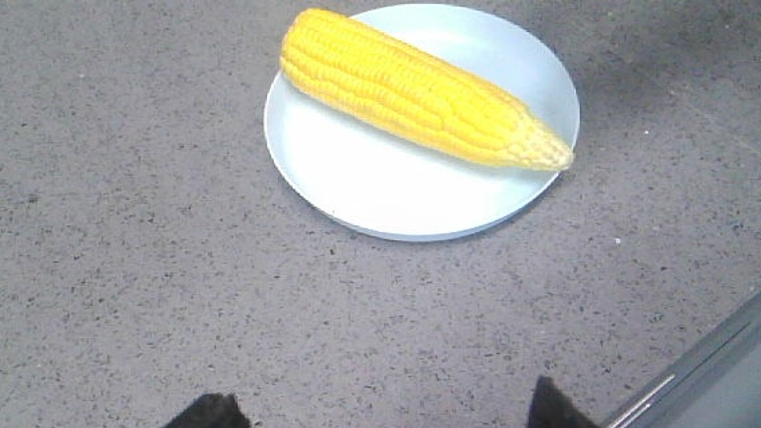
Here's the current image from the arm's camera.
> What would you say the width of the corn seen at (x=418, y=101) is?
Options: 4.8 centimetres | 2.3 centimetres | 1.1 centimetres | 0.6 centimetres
4.8 centimetres
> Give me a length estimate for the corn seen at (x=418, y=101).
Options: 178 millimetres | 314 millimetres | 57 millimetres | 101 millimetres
178 millimetres
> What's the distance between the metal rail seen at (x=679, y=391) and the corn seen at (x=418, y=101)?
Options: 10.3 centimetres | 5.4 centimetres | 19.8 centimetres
19.8 centimetres
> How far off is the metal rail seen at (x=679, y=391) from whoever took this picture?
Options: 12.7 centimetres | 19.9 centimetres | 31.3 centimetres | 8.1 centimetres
31.3 centimetres
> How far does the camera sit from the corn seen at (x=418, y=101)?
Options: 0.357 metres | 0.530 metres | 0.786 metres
0.357 metres
